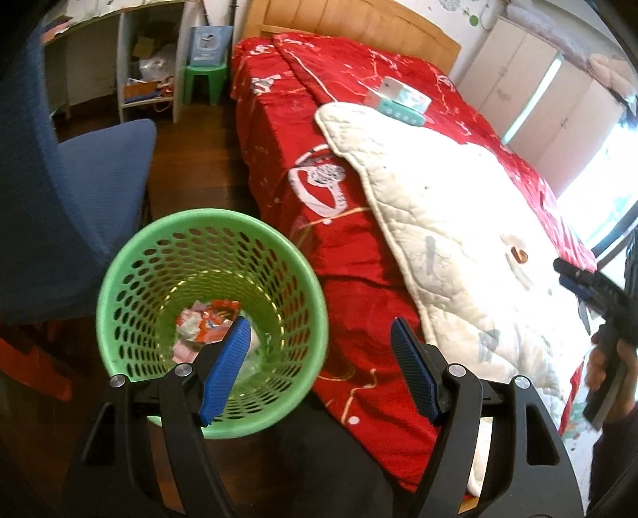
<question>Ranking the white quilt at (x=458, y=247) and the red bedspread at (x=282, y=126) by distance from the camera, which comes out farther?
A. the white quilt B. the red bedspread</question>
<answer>B.</answer>
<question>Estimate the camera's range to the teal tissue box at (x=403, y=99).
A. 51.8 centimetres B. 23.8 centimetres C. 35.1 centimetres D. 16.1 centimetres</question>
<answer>A.</answer>
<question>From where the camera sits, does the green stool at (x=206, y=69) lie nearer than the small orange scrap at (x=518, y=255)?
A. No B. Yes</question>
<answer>A.</answer>
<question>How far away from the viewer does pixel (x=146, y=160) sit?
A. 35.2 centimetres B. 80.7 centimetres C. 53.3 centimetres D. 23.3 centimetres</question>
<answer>A.</answer>
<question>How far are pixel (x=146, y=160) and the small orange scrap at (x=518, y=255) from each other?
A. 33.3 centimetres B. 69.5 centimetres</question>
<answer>B.</answer>
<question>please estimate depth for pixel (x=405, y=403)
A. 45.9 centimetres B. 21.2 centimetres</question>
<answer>B.</answer>
